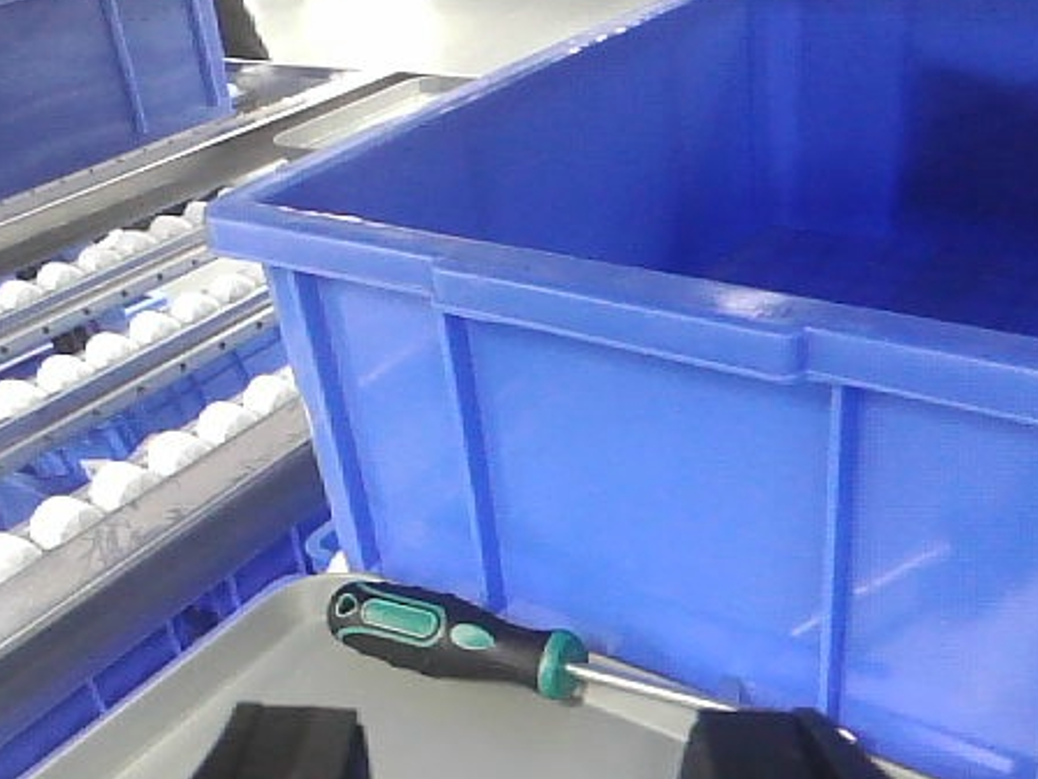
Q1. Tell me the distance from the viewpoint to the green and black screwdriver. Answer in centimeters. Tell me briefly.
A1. Close to 42.3 cm.

